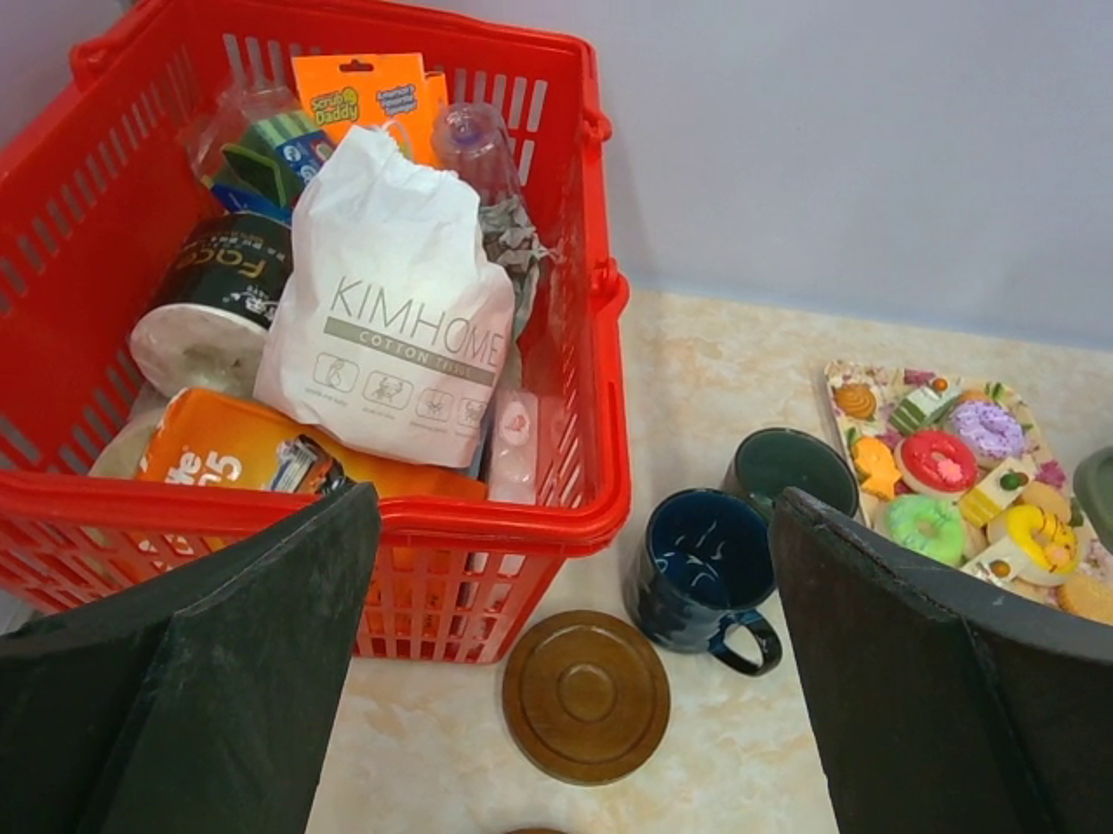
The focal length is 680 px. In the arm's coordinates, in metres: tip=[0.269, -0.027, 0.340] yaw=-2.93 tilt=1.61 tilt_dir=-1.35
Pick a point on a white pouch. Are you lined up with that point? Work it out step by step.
White pouch: at (388, 339)
Spot straight below the gripper: (487, 825)
Offset right in the image ≈ -0.076 m
Offset up in the image ≈ 0.173 m
Image right, in the arm's axes = (cos(yaw), sin(yaw)) = (cos(-2.93), sin(-2.93)) = (-0.978, -0.210)
Image up, in the arm's axes = (-sin(yaw), cos(yaw)) = (0.210, -0.978)
Move = offset right · image right + offset up · image up = -0.076 · (-0.978, -0.210) + 0.173 · (0.210, -0.978) = (0.111, -0.153) m
New position = tip + move = (0.269, -0.027) + (0.111, -0.153) = (0.380, -0.180) m
Length of the move = √(0.111² + (-0.153)²) = 0.189 m
Lined up (within 0.02 m)? 0.189 ≥ 0.02, so no
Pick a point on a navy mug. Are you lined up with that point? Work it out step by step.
Navy mug: at (708, 525)
Spot straight below the gripper: (487, 825)
Offset right in the image ≈ 0.136 m
Offset up in the image ≈ 0.178 m
Image right, in the arm's axes = (cos(yaw), sin(yaw)) = (cos(-2.93), sin(-2.93)) = (-0.978, -0.210)
Image up, in the arm's axes = (-sin(yaw), cos(yaw)) = (0.210, -0.978)
Move = offset right · image right + offset up · image up = 0.136 · (-0.978, -0.210) + 0.178 · (0.210, -0.978) = (-0.096, -0.203) m
New position = tip + move = (0.269, -0.027) + (-0.096, -0.203) = (0.173, -0.230) m
Length of the move = √((-0.096)² + (-0.203)²) = 0.225 m
Lined up (within 0.02 m)? 0.225 ≥ 0.02, so no
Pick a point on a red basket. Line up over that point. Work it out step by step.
Red basket: at (101, 200)
Spot straight below the gripper: (487, 825)
Offset right in the image ≈ -0.271 m
Offset up in the image ≈ 0.283 m
Image right, in the arm's axes = (cos(yaw), sin(yaw)) = (cos(-2.93), sin(-2.93)) = (-0.978, -0.210)
Image up, in the arm's axes = (-sin(yaw), cos(yaw)) = (0.210, -0.978)
Move = offset right · image right + offset up · image up = -0.271 · (-0.978, -0.210) + 0.283 · (0.210, -0.978) = (0.324, -0.220) m
New position = tip + move = (0.269, -0.027) + (0.324, -0.220) = (0.593, -0.247) m
Length of the move = √(0.324² + (-0.220)²) = 0.392 m
Lined up already (within 0.02 m)? 0.392 ≥ 0.02, so no
